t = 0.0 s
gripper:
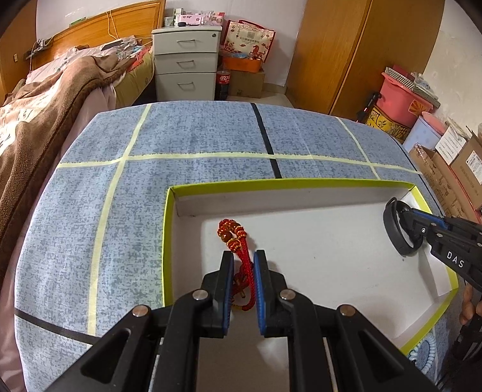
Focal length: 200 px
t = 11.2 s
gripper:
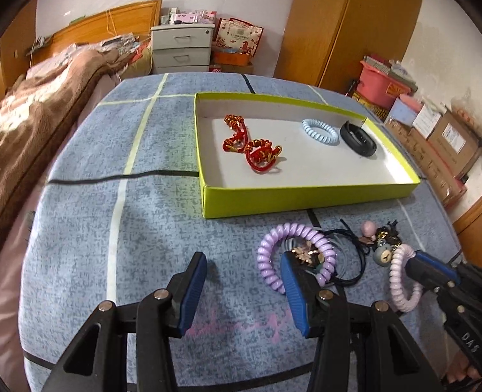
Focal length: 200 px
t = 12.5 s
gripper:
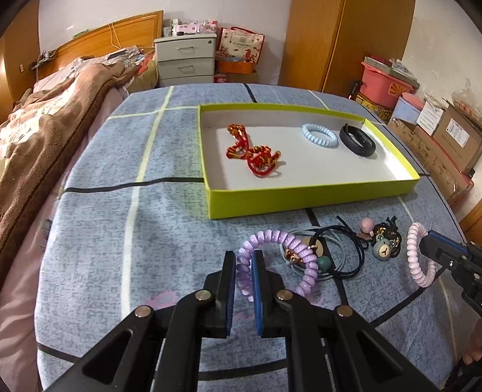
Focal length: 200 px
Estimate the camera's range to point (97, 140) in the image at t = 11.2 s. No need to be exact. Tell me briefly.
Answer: Approximately 0.18 m.
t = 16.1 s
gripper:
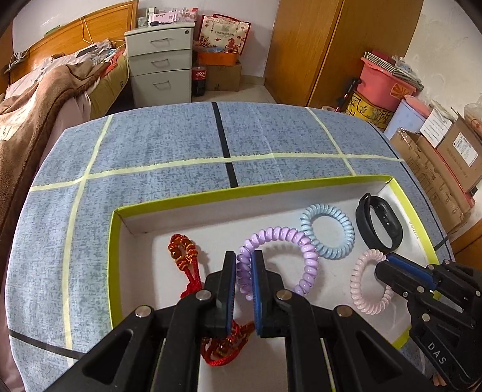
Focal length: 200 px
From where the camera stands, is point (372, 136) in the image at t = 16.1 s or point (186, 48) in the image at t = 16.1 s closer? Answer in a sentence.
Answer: It's point (372, 136) in the image at t = 16.1 s.
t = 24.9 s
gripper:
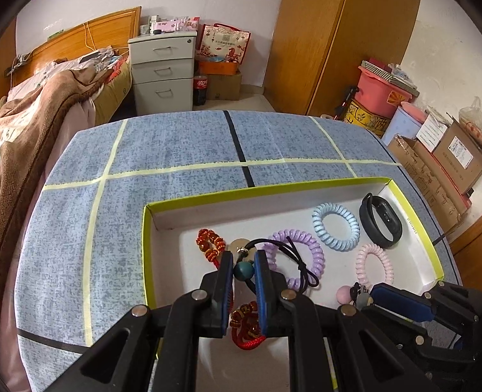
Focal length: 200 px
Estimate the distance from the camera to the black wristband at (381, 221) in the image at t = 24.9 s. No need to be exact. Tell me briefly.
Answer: Estimated at 0.19 m.
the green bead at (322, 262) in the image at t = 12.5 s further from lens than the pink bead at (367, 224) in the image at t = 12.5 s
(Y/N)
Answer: N.
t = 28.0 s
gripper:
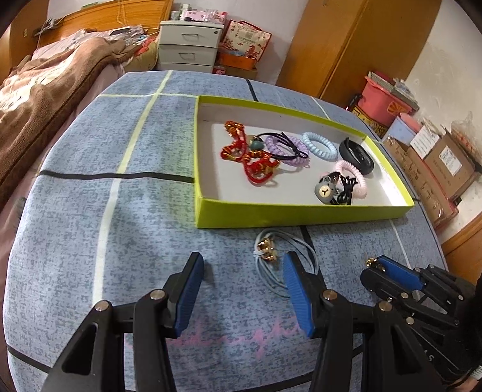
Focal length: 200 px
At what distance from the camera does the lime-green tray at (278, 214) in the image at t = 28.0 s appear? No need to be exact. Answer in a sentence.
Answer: The lime-green tray at (278, 214) in the image at t = 28.0 s sits about 0.13 m away.
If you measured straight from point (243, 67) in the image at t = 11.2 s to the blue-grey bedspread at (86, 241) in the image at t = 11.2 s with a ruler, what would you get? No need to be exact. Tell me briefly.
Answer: Looks like 1.63 m.
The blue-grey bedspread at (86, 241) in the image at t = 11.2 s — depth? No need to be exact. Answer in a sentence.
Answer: That's 0.11 m.
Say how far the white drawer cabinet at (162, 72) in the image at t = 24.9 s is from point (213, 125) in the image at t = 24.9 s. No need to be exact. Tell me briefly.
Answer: Best guess: 1.02 m.
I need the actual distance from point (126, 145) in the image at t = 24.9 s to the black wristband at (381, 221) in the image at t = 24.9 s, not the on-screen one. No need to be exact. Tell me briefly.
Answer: roughly 0.33 m
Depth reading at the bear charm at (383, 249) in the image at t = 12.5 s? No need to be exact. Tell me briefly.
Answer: Estimated at 0.14 m.
